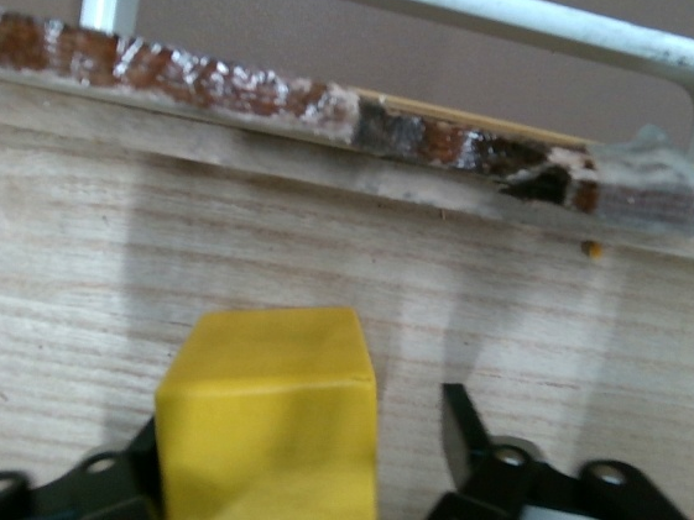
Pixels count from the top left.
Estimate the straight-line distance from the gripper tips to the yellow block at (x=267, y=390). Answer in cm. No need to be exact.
around 6 centimetres
